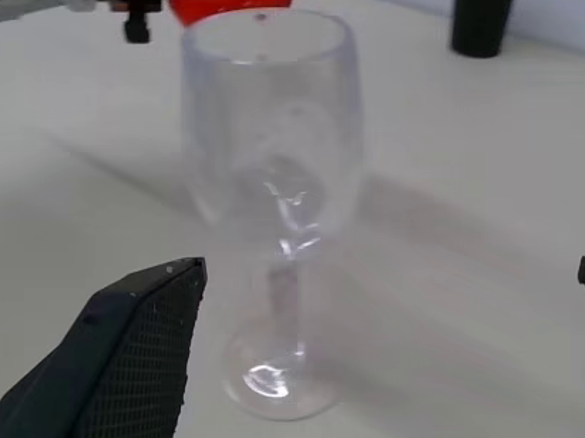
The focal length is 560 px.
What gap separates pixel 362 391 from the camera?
0.899 ft

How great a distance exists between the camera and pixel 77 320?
74mm

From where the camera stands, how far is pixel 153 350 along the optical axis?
3.10 inches

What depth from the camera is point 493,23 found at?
580mm

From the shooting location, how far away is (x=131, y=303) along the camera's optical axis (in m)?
0.076

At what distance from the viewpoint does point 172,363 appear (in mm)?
87

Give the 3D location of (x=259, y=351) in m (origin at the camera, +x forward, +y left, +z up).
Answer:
(0.296, 0.017, -0.070)

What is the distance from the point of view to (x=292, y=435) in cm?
25.7

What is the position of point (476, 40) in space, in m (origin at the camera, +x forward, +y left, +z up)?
(0.593, -0.199, 0.193)

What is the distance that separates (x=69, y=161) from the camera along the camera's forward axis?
1.469ft

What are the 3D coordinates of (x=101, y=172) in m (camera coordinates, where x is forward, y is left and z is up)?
(0.433, 0.142, 0.035)

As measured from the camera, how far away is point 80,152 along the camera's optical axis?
1.498 ft
